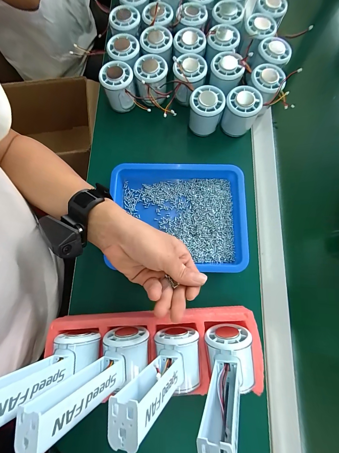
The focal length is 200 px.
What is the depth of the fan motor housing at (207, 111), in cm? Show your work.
Opposite edges: (206, 85), (206, 136)
Physical size ≈ 9.1 cm
Size in the image = 136 - 85 = 51 px
Depth = focal length * physical size / size in the image = 200 * 9.1 / 51 = 35.7 cm
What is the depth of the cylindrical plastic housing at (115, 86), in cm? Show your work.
Opposite edges: (109, 61), (131, 110)
Physical size ≈ 9.8 cm
Size in the image = sqrt((131 - 109)^2 + (110 - 61)^2) = 54 px
Depth = focal length * physical size / size in the image = 200 * 9.8 / 54 = 36.3 cm
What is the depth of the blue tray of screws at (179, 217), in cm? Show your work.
Opposite edges: (110, 193), (245, 193)
Physical size ≈ 22.1 cm
Size in the image = 245 - 110 = 135 px
Depth = focal length * physical size / size in the image = 200 * 22.1 / 135 = 32.7 cm
